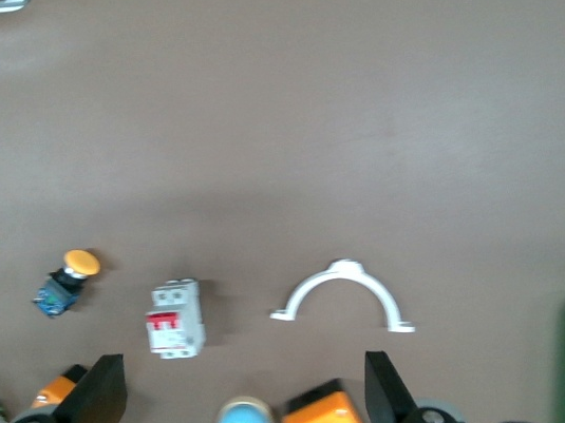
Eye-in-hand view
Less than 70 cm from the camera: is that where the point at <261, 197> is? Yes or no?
Yes
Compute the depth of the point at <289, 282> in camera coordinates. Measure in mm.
About 470 mm
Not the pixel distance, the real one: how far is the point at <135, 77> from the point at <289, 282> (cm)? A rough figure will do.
About 29 cm
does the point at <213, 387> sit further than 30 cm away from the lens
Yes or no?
Yes
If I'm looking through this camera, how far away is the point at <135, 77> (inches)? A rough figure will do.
About 18 in
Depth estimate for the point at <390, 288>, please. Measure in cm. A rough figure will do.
About 46 cm
